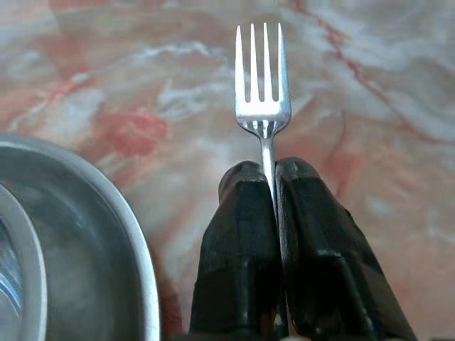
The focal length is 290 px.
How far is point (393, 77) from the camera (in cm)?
21.7
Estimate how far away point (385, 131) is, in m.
0.179
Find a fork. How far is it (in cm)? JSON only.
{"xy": [262, 108], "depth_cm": 12.3}
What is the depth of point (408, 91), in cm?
20.5
